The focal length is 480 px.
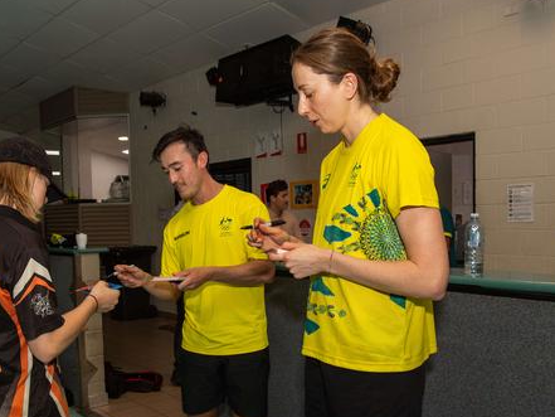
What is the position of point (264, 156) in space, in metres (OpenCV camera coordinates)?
(-0.16, -0.63, 5.97)

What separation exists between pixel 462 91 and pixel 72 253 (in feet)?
11.4

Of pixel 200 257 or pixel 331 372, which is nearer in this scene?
pixel 331 372

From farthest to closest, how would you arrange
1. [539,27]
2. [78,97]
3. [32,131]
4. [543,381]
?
[32,131] > [78,97] > [539,27] > [543,381]

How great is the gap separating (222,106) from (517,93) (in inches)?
145

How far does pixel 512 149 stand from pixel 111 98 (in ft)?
20.0

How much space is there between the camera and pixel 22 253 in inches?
53.2

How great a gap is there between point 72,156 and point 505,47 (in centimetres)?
703

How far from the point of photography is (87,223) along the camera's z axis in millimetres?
7743

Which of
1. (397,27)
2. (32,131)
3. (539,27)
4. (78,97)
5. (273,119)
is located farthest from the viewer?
(32,131)

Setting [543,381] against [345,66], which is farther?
[543,381]

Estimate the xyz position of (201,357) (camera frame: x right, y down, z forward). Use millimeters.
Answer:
(-312, 612, 1980)

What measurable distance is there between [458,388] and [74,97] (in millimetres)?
7471

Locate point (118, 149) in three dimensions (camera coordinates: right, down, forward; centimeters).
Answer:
(-276, -103, 831)

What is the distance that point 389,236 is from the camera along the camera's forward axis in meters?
1.19

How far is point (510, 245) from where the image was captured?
13.3 ft

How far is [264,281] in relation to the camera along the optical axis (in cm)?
200

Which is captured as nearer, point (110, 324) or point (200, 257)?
point (200, 257)

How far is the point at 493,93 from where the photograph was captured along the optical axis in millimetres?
4063

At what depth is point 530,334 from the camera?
1.53m

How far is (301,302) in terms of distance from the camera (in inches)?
88.2

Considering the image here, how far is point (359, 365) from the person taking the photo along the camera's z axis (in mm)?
1182

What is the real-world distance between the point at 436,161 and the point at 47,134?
22.5ft
